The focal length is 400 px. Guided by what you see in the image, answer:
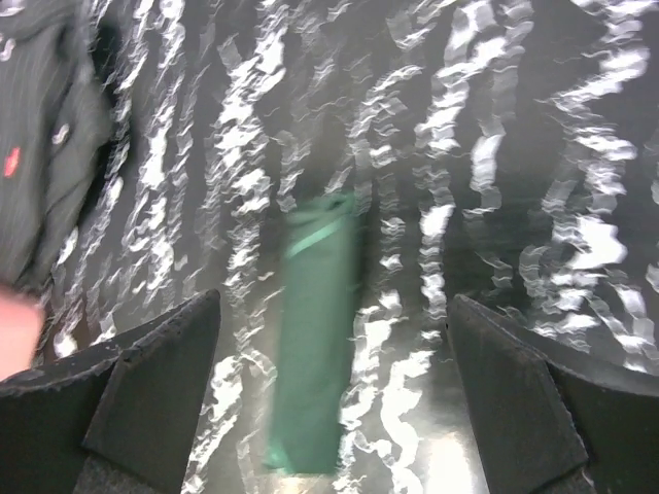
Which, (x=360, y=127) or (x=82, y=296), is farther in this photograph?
(x=82, y=296)

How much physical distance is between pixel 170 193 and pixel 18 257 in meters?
0.208

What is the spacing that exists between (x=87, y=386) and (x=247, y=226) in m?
0.346

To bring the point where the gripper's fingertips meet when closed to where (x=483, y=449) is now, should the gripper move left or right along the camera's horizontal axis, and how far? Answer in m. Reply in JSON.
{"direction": "right", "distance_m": 0.046}

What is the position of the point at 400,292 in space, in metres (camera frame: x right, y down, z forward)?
(0.058, 0.036, 0.355)

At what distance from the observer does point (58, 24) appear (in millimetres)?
473

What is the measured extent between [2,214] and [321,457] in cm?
47.9

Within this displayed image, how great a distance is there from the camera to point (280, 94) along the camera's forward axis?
0.421m

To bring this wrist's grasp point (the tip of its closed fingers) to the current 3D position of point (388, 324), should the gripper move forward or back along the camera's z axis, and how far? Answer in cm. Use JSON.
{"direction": "forward", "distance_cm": 20.5}

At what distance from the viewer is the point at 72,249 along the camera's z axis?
0.482 meters

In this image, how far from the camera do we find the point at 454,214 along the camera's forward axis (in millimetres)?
350

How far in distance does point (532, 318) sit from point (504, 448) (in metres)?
0.249

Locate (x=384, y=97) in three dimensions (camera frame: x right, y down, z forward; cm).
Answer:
(4.9, -14.8, 38.5)

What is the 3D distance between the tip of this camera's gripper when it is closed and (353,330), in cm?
22.0

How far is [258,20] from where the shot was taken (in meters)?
0.443

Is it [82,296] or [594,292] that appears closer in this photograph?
[594,292]

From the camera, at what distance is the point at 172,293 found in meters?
0.429

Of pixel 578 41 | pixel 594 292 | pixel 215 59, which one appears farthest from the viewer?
pixel 215 59

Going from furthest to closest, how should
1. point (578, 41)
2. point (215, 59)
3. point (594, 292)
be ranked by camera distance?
point (215, 59), point (578, 41), point (594, 292)

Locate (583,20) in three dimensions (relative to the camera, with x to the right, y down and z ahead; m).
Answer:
(0.212, -0.197, 0.339)

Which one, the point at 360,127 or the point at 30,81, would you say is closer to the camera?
the point at 360,127

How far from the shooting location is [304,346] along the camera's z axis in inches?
13.36

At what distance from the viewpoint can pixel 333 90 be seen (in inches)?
15.86

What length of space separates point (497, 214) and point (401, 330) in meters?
0.129

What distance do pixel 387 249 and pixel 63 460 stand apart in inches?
12.37

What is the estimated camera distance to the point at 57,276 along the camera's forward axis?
19.05 inches

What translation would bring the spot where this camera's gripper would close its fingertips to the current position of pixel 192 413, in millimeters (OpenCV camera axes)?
(-42, 31, -25)
